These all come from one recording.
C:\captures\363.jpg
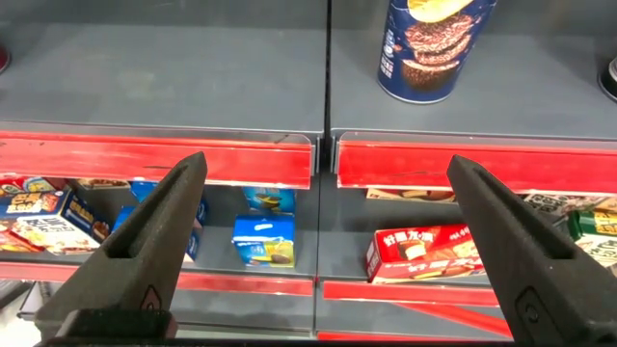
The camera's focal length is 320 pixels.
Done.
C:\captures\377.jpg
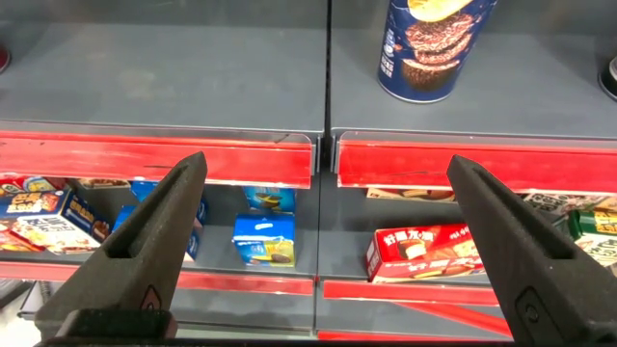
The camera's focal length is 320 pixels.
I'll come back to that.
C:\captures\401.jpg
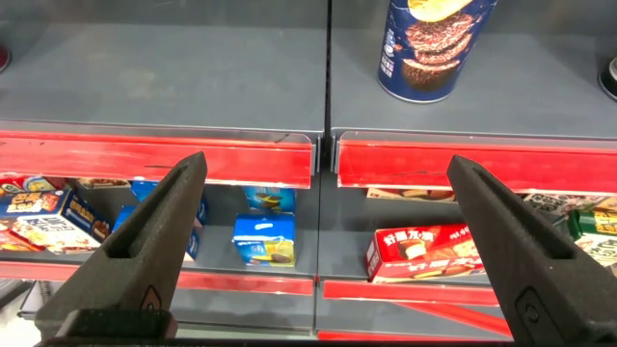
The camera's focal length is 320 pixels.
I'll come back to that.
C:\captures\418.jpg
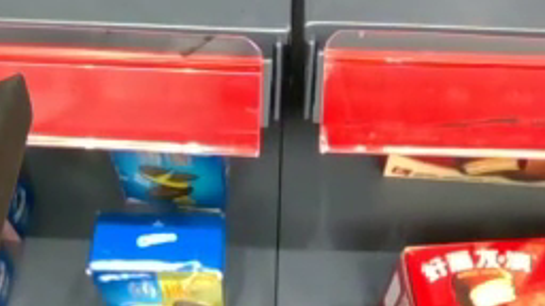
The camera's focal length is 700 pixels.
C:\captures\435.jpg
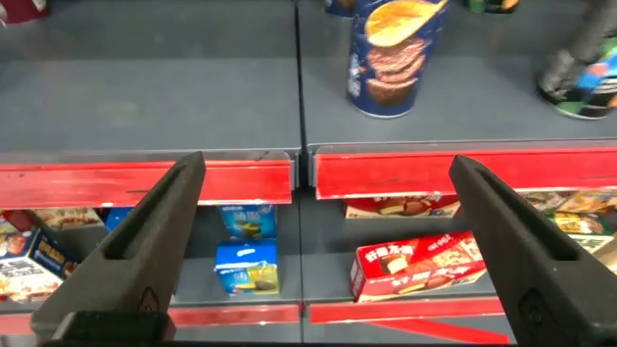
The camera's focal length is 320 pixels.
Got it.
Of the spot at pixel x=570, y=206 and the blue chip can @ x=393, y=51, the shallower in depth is the blue chip can @ x=393, y=51.
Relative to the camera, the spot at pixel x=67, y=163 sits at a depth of 11 inches.
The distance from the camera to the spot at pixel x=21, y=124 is 11 inches.
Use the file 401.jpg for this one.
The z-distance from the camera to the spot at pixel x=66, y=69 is 12 inches.
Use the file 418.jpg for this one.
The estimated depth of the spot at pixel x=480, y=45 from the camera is 10 inches.
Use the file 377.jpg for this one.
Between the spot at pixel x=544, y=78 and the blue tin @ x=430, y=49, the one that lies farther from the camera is the spot at pixel x=544, y=78.
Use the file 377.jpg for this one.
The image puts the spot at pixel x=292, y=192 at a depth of 23 inches.
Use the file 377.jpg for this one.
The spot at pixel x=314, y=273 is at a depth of 23 inches.
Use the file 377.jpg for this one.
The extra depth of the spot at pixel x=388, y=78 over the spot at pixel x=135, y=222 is 7 inches.
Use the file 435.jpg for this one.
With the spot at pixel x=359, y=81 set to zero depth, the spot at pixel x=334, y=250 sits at 14 inches.
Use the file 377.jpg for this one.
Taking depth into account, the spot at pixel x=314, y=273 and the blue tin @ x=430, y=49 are 18 inches apart.
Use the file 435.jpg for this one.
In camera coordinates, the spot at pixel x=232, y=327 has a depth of 26 inches.
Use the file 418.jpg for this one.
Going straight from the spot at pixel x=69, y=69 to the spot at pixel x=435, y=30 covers 5 inches.
